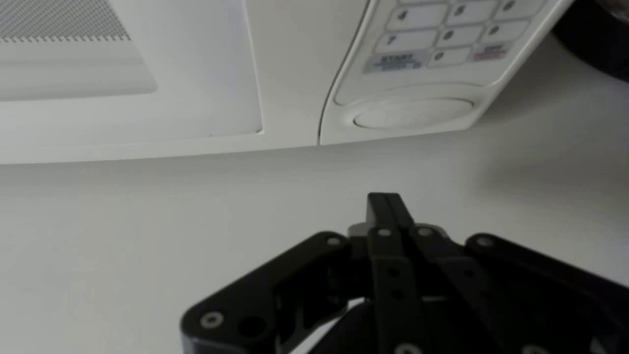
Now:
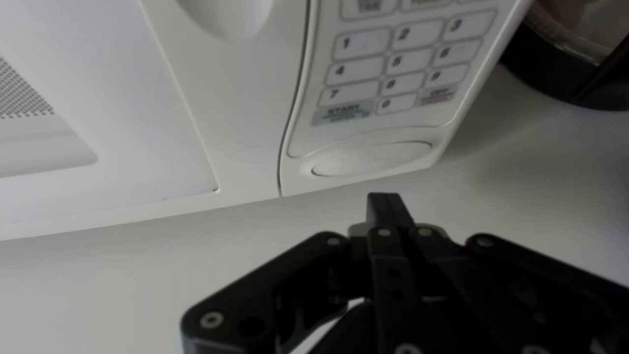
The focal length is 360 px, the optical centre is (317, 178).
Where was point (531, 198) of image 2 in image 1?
[563, 169]
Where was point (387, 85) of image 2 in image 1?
[444, 36]
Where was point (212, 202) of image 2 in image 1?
[253, 144]
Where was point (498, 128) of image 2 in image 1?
[538, 96]
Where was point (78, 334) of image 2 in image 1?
[124, 254]
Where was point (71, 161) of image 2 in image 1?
[133, 89]
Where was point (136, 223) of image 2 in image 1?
[177, 160]
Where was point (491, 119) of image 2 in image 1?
[531, 87]
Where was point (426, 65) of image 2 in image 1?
[487, 17]
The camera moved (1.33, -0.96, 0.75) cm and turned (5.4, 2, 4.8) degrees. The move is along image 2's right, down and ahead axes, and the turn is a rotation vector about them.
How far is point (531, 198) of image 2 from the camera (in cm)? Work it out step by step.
Same point in image 1: (563, 169)
Lens distortion: small
With the camera's turn undone = (563, 169) rotated by (-5.4, -2, -4.8) degrees = (545, 183)
Parallax in y = 183 - 198 = -15 px
Pixels from centre = 183 - 178 = 5 px
Depth = (focal length * move down - pixels from centre * move ahead) / parallax = (360 * (-0.96) - 5 * 0.75) / (-15) = (-345.6 - 3.75) / (-15) = -349.35 / (-15) = 23.3 cm
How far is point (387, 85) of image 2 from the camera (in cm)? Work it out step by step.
Same point in image 1: (444, 36)
Lens distortion: small
With the camera's turn undone = (444, 36) rotated by (-5.4, -2, -4.8) degrees = (416, 66)
Parallax in x = 416 - 387 = 29 px
Pixels from centre = 416 - 317 = 99 px
Depth = (focal length * move right - pixels from centre * move ahead) / parallax = (360 * 1.33 - 99 * 0.75) / 29 = (478.8 - 74.25) / 29 = 404.55 / 29 = 14.0 cm
